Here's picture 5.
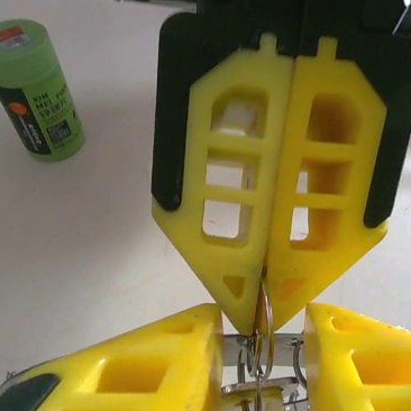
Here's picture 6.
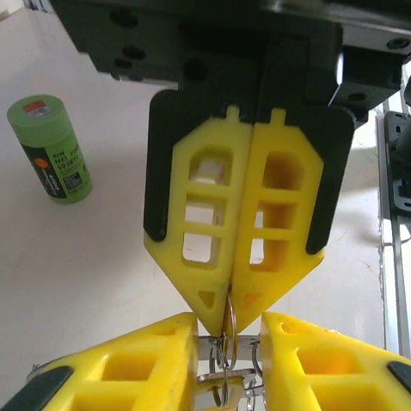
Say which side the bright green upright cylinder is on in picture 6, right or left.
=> Left.
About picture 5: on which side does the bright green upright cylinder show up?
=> Left.
